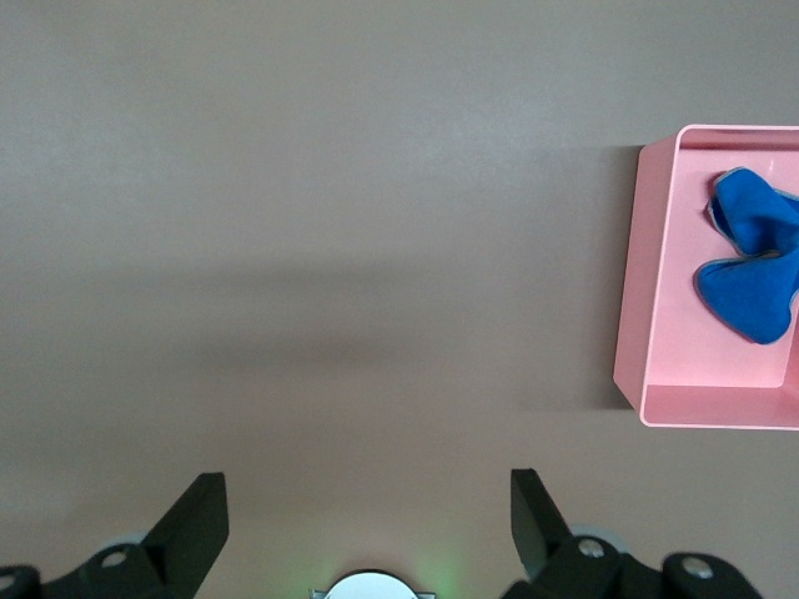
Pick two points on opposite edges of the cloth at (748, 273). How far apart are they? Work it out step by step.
Physical span ≈ 18.2 cm
Endpoints: (737, 333), (766, 181)
Apparent span = √((766 - 737)² + (333 - 181)²) = 155 px
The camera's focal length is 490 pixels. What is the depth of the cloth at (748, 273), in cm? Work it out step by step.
Distance from the camera = focal length × physical span / apparent span = 490 × 18.2 / 155 = 57.5 cm
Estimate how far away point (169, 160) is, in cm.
58.8
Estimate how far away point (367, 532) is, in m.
0.694
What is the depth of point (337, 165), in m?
0.583
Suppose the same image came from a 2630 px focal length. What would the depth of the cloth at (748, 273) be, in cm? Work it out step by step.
Distance from the camera = focal length × physical span / apparent span = 2630 × 18.2 / 155 = 308.8 cm
